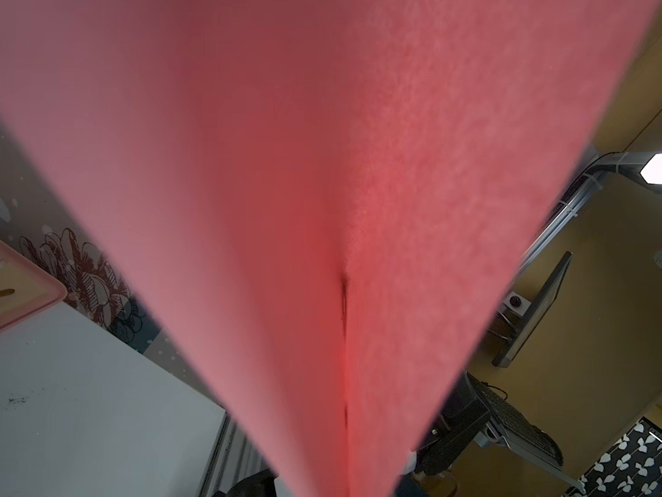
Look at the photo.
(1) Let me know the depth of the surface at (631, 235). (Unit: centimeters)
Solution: The depth is 75.2 cm.
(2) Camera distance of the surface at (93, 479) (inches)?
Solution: The depth is 16.3 in.
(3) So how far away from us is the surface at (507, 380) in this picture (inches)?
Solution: Its depth is about 32.6 in.
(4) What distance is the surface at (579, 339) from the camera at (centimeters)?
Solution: About 80.9 cm from the camera.
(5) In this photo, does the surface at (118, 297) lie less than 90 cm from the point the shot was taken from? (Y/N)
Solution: Y
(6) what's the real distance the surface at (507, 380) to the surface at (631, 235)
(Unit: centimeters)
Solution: Approximately 48.2 cm.
